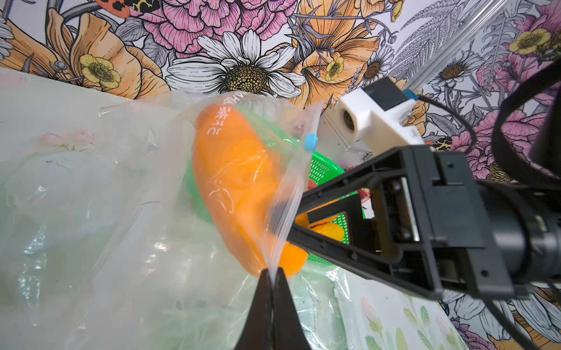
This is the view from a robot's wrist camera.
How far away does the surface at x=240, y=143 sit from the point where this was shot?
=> 15.3 cm
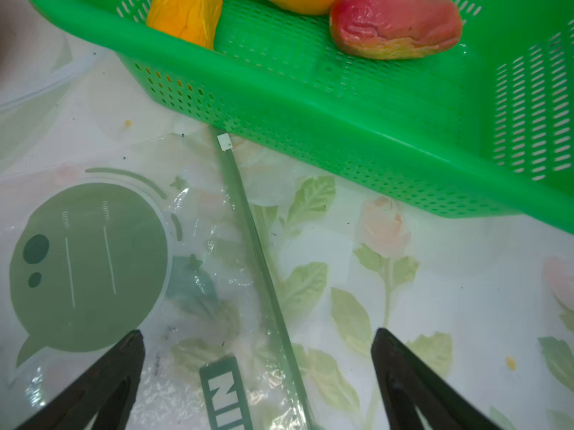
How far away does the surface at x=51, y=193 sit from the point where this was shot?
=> 16.6 cm
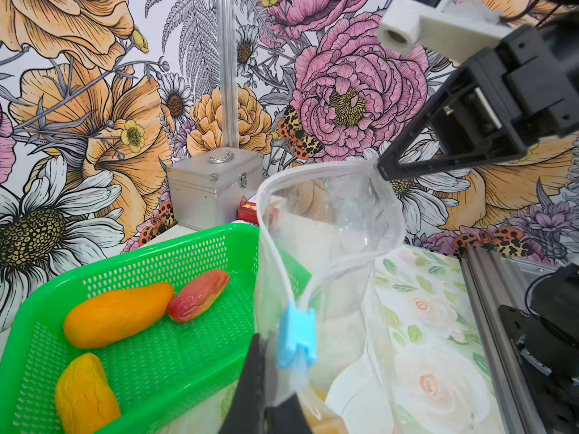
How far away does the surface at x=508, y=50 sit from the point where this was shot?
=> 15.9 cm
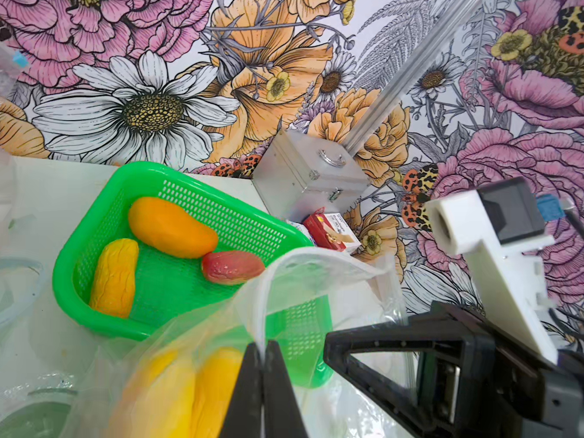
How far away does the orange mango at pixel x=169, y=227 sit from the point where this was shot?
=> 44.5 cm
